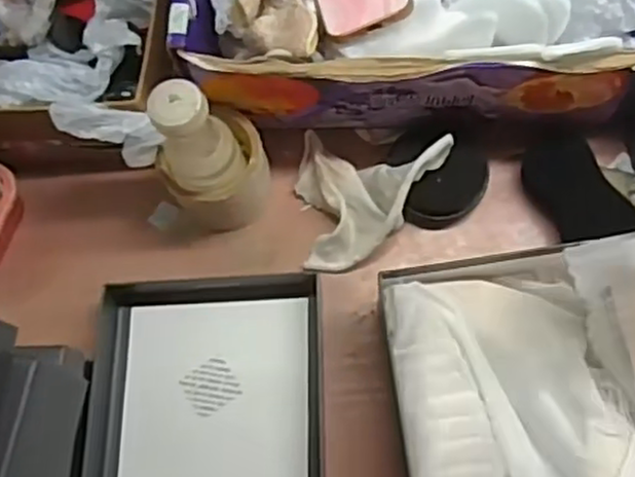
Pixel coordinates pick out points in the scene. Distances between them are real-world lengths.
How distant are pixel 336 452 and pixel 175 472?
0.130 metres

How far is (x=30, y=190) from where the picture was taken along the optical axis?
709mm

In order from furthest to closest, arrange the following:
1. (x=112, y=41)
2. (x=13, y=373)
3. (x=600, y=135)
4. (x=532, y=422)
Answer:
(x=600, y=135) > (x=112, y=41) > (x=532, y=422) > (x=13, y=373)

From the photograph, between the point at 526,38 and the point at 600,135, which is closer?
the point at 526,38

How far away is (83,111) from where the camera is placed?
0.597 m

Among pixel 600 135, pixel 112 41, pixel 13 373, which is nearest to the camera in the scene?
pixel 13 373

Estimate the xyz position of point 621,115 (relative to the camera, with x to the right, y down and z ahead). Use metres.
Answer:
(0.290, -0.117, 0.662)

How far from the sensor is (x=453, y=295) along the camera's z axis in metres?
0.571

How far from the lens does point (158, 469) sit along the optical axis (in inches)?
24.93

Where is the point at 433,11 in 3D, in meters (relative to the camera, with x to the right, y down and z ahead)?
(0.096, -0.188, 0.580)

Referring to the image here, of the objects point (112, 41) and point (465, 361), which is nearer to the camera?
point (465, 361)

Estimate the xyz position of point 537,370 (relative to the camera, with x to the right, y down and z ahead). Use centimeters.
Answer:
(16.5, 9.7, 54.6)

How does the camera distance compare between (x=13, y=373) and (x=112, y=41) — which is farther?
(x=112, y=41)

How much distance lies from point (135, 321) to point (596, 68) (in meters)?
0.448

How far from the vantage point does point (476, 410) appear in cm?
53.9

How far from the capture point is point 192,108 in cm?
52.7

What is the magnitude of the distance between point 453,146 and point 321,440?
0.271 metres

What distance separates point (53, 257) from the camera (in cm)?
74.0

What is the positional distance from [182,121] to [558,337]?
32.3 cm

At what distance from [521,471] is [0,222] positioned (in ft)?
1.520

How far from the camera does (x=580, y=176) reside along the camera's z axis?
638mm

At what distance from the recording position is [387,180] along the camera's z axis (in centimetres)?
64.5

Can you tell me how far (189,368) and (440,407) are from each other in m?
0.228
